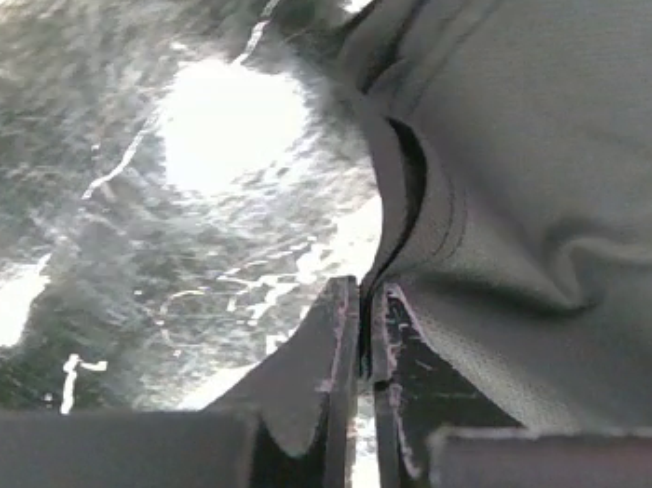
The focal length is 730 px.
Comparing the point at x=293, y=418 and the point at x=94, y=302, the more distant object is the point at x=94, y=302.
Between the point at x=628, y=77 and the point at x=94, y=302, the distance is 16.5 centimetres.
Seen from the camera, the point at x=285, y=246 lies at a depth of 21.3 centimetres.
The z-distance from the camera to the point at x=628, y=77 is 19.0 centimetres.
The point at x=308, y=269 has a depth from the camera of 21.9 centimetres.
